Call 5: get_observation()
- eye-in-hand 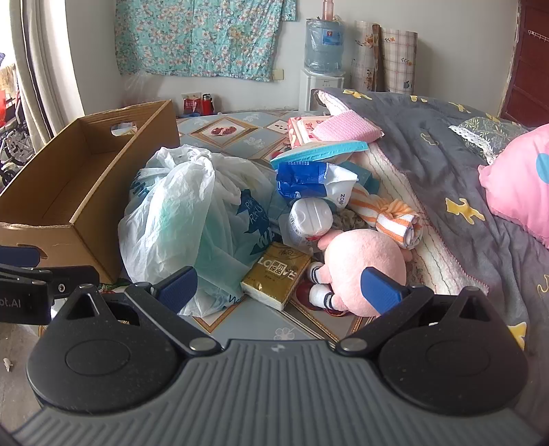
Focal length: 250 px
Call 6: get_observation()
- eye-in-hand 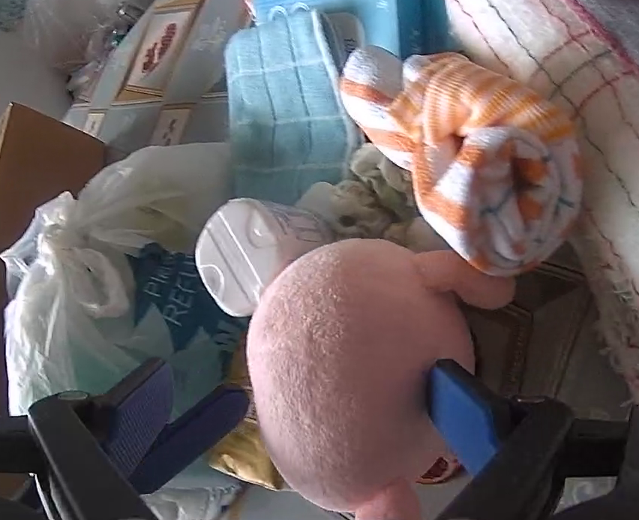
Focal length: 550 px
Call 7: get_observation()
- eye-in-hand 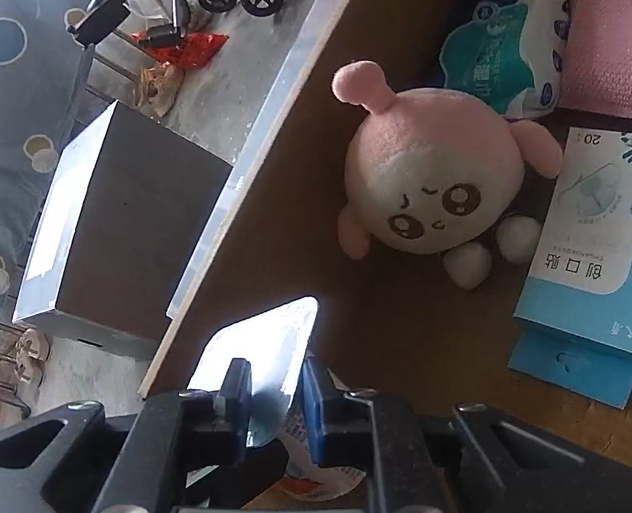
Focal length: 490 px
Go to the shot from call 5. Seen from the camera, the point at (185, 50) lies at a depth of 1553 millimetres.
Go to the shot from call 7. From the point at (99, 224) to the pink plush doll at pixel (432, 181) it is 1060 millimetres.
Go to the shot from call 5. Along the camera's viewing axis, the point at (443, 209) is 371 millimetres out.
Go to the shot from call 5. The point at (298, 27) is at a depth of 1516 millimetres.
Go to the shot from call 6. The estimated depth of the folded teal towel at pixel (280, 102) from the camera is 308 millimetres.
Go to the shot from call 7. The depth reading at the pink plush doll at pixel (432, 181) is 236 millimetres.
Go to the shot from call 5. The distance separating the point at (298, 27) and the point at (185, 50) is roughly 838 millimetres.
